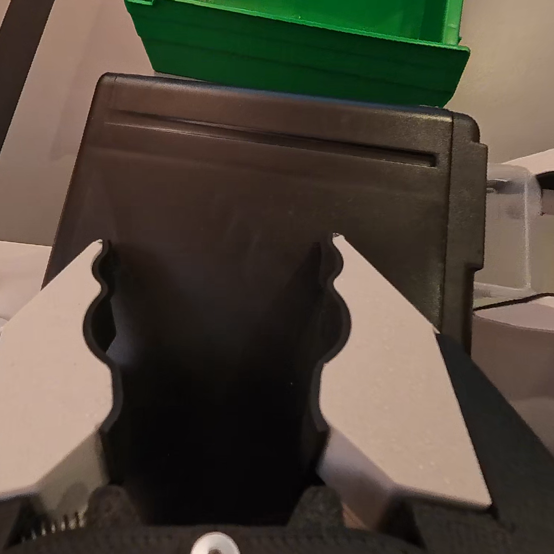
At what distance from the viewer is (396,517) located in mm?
65

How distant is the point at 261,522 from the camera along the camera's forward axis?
0.429 ft

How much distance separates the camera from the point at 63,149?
0.373 meters

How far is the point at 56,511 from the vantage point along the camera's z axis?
0.194 feet

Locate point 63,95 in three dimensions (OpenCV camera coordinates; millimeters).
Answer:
(-225, -187, 385)

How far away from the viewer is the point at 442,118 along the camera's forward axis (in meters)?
0.174

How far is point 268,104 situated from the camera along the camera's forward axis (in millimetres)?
166

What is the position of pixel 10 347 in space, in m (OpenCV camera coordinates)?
(-0.058, 0.015, 0.078)

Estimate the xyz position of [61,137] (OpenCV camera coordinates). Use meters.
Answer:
(-0.221, -0.140, 0.375)

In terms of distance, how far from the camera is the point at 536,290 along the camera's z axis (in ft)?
0.616

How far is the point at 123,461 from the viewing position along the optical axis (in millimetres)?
130

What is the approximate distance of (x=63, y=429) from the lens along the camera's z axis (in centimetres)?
6.4
